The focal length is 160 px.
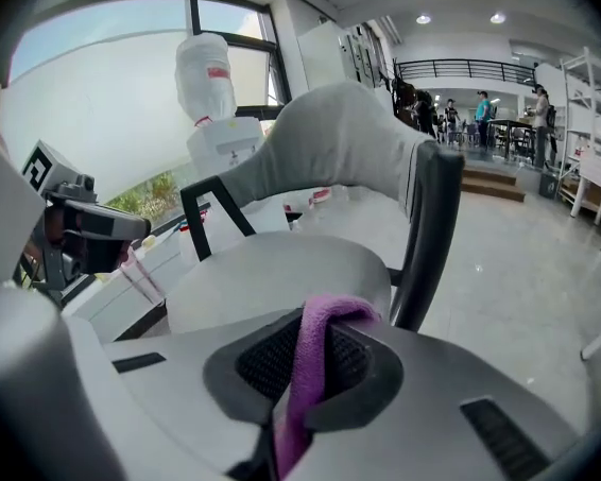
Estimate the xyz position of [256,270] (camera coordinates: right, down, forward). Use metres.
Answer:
(-0.091, 0.062, 0.328)

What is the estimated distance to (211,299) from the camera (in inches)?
10.98

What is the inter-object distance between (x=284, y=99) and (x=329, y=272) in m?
1.981

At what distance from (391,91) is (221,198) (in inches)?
125.92

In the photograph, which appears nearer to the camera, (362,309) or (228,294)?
(362,309)

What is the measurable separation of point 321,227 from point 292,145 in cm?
92.8

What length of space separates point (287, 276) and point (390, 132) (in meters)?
0.313

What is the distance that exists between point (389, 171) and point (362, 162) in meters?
0.089

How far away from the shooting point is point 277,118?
40.2 cm

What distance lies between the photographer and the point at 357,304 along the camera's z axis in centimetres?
9.7

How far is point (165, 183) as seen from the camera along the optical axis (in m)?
0.991

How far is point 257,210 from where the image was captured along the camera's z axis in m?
0.820

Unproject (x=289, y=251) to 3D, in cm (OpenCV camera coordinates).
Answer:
(-2.6, 2.4, 36.6)

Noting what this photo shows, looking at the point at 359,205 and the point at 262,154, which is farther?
the point at 359,205

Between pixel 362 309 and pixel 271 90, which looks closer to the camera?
pixel 362 309

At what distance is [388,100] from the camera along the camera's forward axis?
1.597 meters

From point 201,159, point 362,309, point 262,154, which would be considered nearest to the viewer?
point 362,309

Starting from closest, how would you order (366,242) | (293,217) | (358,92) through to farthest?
1. (358,92)
2. (366,242)
3. (293,217)

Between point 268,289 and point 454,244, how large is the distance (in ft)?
3.768

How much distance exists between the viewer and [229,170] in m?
0.424

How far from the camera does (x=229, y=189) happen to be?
43.6cm

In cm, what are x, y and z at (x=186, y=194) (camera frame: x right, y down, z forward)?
(-29.3, -11.3, 35.8)

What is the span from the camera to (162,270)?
2.669ft
